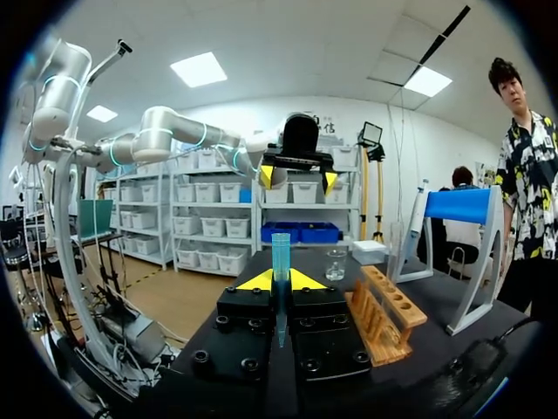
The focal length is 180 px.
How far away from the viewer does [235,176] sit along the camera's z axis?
251.2cm

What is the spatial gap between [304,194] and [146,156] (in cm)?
168.4

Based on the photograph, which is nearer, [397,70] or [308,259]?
[308,259]

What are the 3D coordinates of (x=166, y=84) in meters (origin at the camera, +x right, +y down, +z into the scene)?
(-1.679, -1.730, 1.825)

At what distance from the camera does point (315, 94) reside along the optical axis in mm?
2448

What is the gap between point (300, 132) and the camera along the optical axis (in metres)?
0.329

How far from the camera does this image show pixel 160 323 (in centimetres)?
103.2

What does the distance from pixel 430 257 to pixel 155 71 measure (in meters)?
3.018

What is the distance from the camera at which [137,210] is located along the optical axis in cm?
247.6

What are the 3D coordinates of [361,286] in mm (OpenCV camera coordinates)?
(161, 168, 326)

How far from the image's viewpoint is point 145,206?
2.601 meters

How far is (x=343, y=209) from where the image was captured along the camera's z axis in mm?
2480

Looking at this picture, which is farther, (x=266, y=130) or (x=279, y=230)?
(x=266, y=130)

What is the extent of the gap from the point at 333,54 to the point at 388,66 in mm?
721

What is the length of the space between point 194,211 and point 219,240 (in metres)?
0.852

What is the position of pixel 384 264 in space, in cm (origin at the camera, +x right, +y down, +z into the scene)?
(38.4, 22.9, 59.7)

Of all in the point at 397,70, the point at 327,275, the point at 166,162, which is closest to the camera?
the point at 327,275

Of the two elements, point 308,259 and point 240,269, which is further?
point 240,269

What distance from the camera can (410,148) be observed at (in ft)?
7.795

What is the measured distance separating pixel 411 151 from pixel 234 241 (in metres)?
2.989

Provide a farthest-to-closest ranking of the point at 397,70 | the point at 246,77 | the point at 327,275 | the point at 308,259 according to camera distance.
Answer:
1. the point at 246,77
2. the point at 397,70
3. the point at 308,259
4. the point at 327,275

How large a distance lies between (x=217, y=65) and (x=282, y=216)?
2.193 meters

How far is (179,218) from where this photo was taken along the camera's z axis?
2.087 meters
